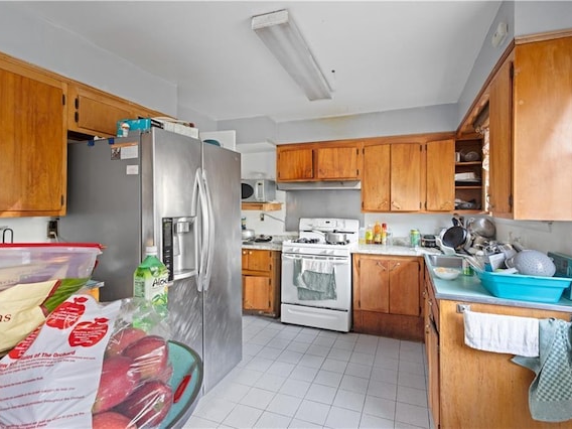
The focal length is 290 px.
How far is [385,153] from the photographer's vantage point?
132 inches

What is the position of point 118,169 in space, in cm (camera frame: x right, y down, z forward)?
(-99, -27, 178)

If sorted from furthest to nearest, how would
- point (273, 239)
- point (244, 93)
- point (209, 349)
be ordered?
point (273, 239)
point (244, 93)
point (209, 349)

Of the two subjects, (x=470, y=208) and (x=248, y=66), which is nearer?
(x=248, y=66)

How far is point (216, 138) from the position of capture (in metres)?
2.88

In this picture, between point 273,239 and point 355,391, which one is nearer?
point 355,391

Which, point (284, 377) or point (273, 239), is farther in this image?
point (273, 239)

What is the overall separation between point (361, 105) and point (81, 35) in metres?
2.52

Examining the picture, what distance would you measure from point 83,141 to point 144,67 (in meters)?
0.87

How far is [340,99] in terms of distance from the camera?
3052 millimetres

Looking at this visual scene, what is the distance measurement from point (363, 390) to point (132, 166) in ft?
7.14

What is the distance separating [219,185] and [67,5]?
4.33 ft

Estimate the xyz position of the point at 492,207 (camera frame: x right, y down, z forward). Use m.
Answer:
(1.29, -0.04, 1.77)

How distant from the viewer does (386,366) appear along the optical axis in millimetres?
2457

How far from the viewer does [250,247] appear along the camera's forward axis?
12.0 ft

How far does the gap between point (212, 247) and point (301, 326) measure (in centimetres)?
174

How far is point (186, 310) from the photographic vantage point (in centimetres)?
191

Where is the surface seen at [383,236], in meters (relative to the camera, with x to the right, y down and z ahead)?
(1.20, 0.27, 3.57)

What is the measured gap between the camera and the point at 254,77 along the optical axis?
2.58 m

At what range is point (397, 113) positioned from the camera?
3.31 metres

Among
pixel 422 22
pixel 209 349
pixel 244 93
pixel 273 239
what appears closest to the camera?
pixel 422 22

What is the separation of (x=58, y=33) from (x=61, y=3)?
0.30 meters

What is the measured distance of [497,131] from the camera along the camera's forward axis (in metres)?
1.65
